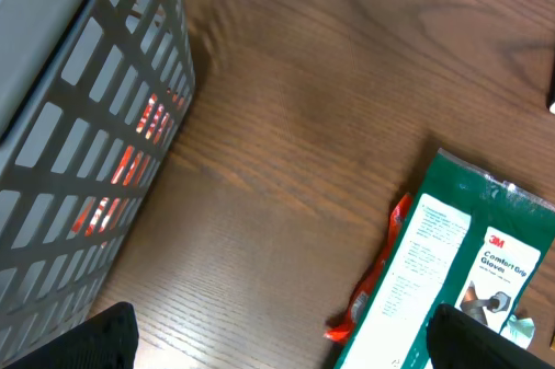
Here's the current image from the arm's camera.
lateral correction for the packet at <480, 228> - Right.
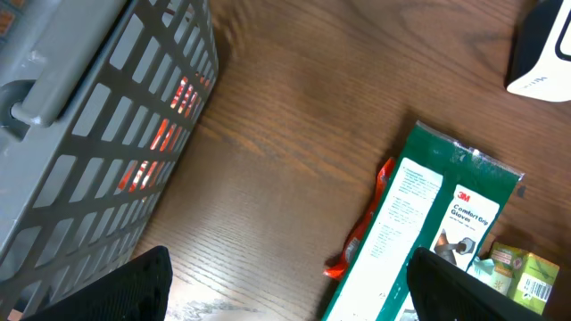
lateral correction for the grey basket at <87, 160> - Left.
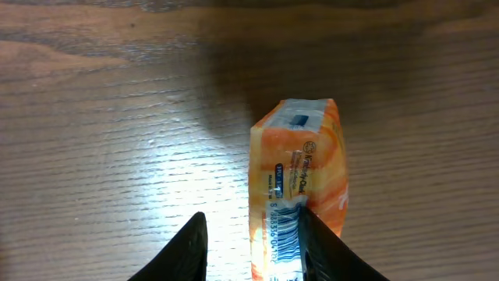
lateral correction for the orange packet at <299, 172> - Right.
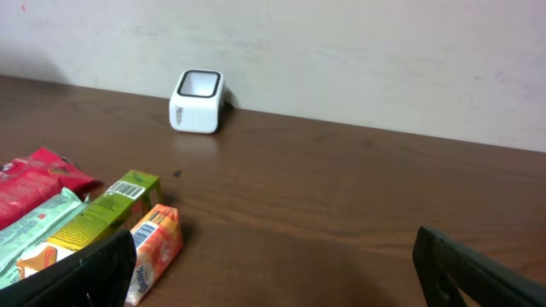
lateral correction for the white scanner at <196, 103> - Left.
